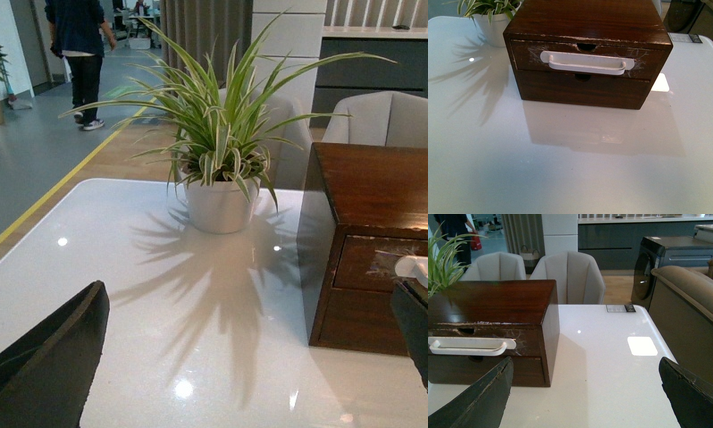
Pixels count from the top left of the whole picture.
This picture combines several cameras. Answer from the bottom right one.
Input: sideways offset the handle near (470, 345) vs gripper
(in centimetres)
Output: left 23.4 centimetres
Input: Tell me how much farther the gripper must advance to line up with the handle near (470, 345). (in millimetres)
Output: 242 millimetres
